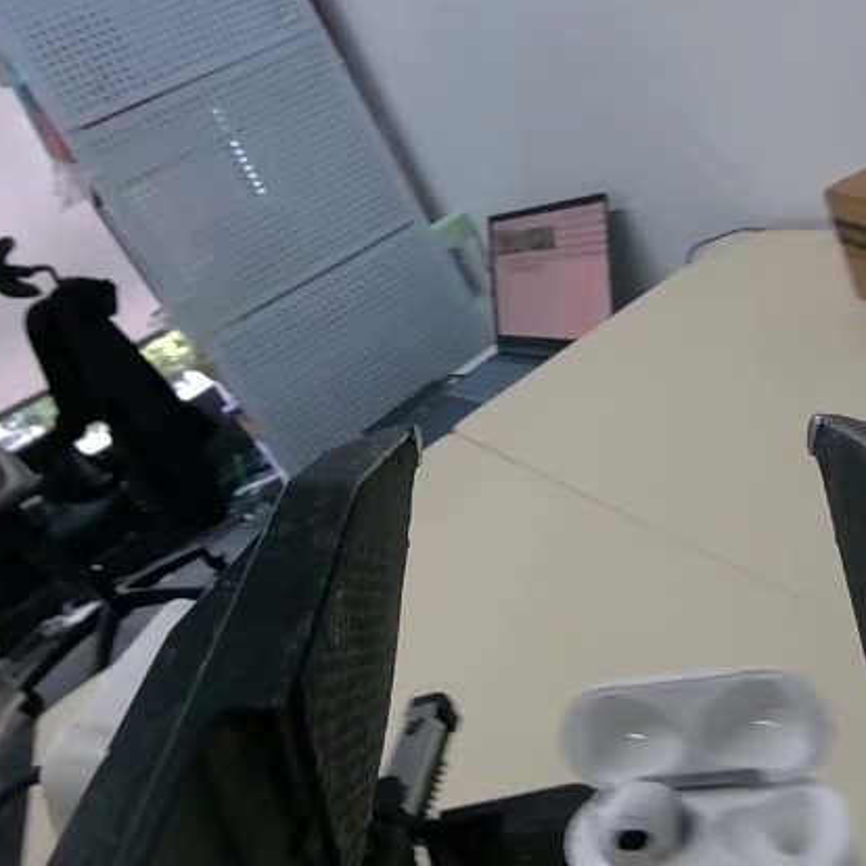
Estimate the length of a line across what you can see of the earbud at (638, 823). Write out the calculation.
Real size ≈ 1.6 cm
Edges: (599, 823), (682, 823)
Size in the image = 682 - 599 = 83 px
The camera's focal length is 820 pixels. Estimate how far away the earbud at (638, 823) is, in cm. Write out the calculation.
Depth = focal length * real size / size in the image = 820 * 1.6 / 83 = 15.8 cm
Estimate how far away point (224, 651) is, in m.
0.062
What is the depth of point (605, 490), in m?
0.564
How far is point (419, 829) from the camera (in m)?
0.192
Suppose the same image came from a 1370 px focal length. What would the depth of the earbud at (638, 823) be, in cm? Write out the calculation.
Depth = focal length * real size / size in the image = 1370 * 1.6 / 83 = 26.4 cm
